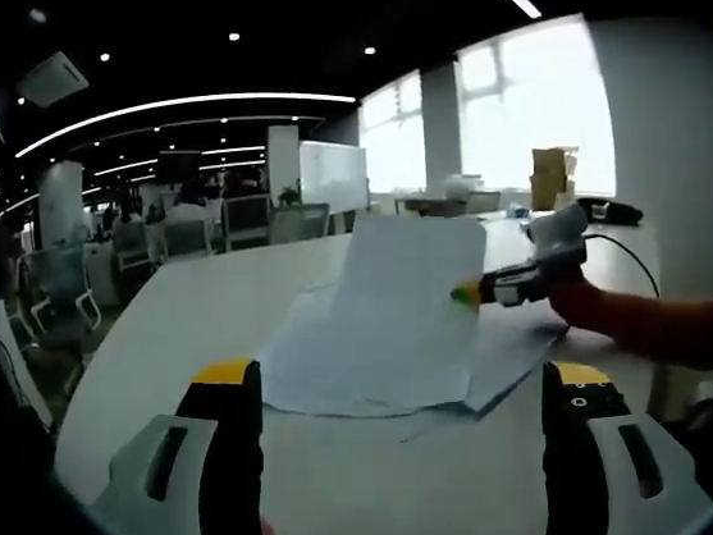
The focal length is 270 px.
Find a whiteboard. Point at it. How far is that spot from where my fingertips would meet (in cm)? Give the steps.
Where the fingertips would meet: pixel (391, 344), depth ≈ 12.4 cm
Whiteboard: pixel (334, 168), depth ≈ 221.2 cm
Ahead = object depth − fingertip depth = 221.2 − 12.4 = 208.8 cm
Right of the fingertips ≈ -52.7 cm
Down from the fingertips ≈ -66.5 cm
Total distance = √(ahead² + right² + down²) = √(208.8² + (-52.7)² + (-66.5)²) = 225.4 cm
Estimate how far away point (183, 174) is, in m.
2.184
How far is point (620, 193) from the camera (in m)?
1.701
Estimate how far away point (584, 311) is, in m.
0.254
